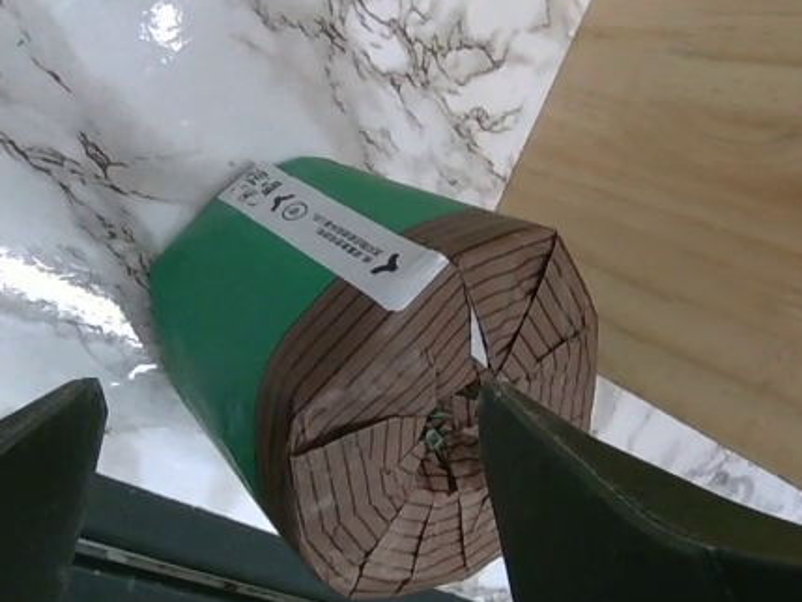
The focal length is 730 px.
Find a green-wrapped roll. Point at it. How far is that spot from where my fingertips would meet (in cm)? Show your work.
Where the fingertips would meet: pixel (287, 396), depth ≈ 14.9 cm
Green-wrapped roll: pixel (337, 305), depth ≈ 18.1 cm
Ahead = object depth − fingertip depth = 18.1 − 14.9 = 3.2 cm
Right of the fingertips ≈ 1.1 cm
Down from the fingertips ≈ -1.8 cm
Total distance = √(ahead² + right² + down²) = √(3.2² + 1.1² + (-1.8)²) = 3.8 cm
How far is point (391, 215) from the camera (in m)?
0.200
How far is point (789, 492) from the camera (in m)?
0.638
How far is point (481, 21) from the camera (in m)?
0.285
